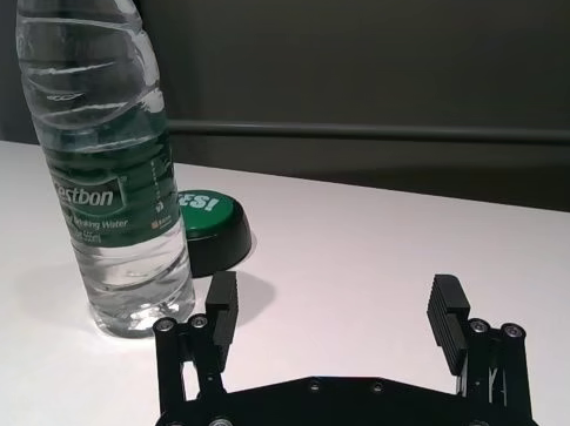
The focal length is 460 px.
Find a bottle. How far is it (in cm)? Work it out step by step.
Position in the image: (114, 166)
Edges: (41, 148), (166, 125)
Size in pixels = sqrt((166 - 41)**2 + (148 - 125)**2) = 127 px
Actual size ~ 5.7 cm
Distance from the camera = focal length * actual size / size in pixels = 460 * 5.7 / 127 = 20.6 cm
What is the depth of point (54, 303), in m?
0.31
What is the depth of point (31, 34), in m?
0.19
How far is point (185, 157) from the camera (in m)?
1.02
